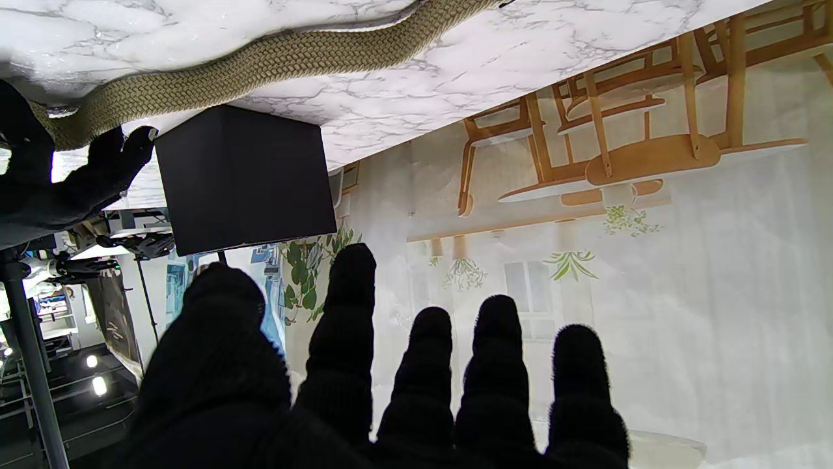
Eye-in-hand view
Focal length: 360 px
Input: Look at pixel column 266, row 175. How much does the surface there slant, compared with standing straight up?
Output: 1 deg
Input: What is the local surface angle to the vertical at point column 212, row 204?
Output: 1 deg
